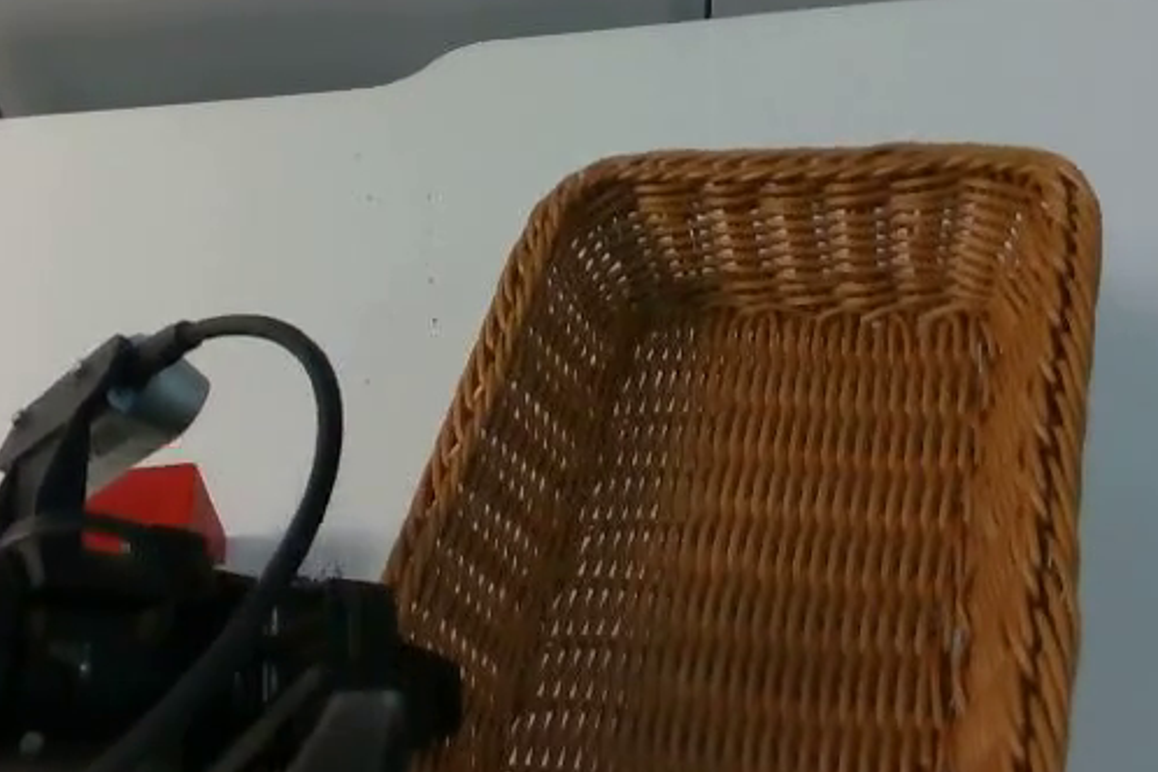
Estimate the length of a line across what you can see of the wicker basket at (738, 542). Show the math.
True size ≈ 20.2 cm
Opposite edges: (403, 532), (1075, 540)
Apparent size = √((1075 − 403)² + (540 − 532)²) = 672 px
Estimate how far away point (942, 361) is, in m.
0.55
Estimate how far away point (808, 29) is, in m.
0.72
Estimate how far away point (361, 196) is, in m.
0.68
